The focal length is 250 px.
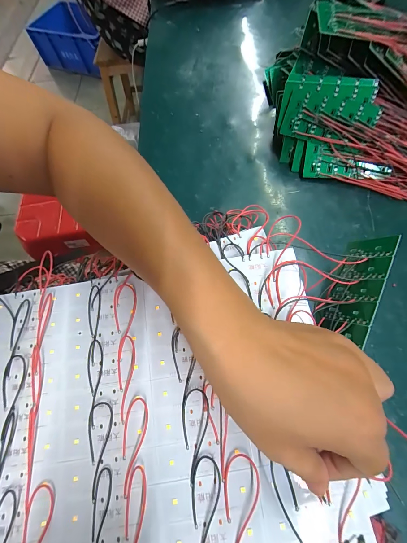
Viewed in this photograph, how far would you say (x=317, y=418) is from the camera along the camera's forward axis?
124 mm

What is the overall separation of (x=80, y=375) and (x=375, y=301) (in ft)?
0.795

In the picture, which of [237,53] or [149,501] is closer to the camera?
[149,501]

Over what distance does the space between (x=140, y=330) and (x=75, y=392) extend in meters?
0.069

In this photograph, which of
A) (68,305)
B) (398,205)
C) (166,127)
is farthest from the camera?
(166,127)

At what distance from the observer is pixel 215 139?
0.372 metres

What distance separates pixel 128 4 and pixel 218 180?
37.79 inches

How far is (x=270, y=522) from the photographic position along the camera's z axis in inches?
6.73

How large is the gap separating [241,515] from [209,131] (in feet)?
1.415

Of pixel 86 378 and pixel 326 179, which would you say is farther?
pixel 326 179

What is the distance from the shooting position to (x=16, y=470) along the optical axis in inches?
7.35

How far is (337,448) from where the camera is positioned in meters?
0.127

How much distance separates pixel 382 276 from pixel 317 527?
0.183 m

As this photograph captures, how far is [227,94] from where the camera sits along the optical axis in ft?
1.362

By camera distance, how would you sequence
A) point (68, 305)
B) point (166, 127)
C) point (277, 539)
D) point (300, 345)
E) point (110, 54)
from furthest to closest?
point (110, 54) > point (166, 127) > point (68, 305) > point (277, 539) > point (300, 345)

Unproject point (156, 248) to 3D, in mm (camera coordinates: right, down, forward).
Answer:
(-30, -14, 157)

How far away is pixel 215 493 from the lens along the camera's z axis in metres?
0.177

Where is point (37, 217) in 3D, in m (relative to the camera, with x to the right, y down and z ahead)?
(-0.415, -0.134, 0.629)

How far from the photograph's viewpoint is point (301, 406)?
126 millimetres

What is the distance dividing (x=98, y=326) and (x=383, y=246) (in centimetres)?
25.2

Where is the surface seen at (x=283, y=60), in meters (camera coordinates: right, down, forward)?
(0.118, -0.310, 0.370)

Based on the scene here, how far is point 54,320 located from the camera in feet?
0.729

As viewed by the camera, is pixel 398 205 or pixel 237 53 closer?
pixel 398 205
